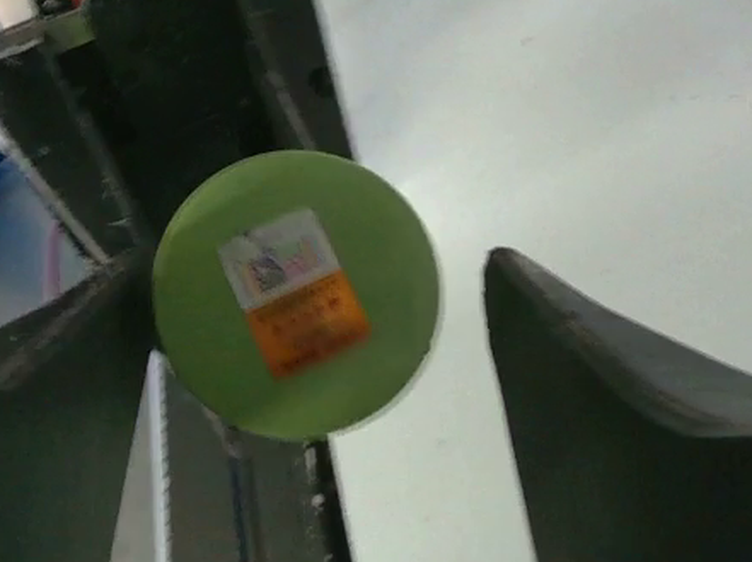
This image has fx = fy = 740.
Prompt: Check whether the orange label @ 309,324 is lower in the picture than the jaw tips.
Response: Yes.

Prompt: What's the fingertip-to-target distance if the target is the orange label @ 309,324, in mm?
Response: 29 millimeters.

